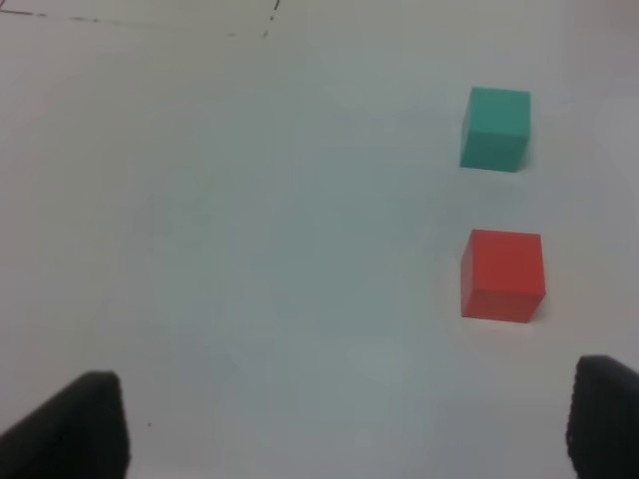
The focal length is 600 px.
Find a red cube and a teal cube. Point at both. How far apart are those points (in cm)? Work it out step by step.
Red cube: at (502, 261), depth ≈ 34.0 cm
Teal cube: at (495, 137), depth ≈ 39.8 cm
Gap in the image plane ≈ 8.1 cm
Depth gap = 39.8 − 34.0 = 5.8 cm
Total distance = √(gap in the image plane² + depth gap²) = √(8.1² + 5.8²) = 10.0 cm
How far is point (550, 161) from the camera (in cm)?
41.9
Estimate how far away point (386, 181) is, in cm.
41.2
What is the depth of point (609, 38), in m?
0.489
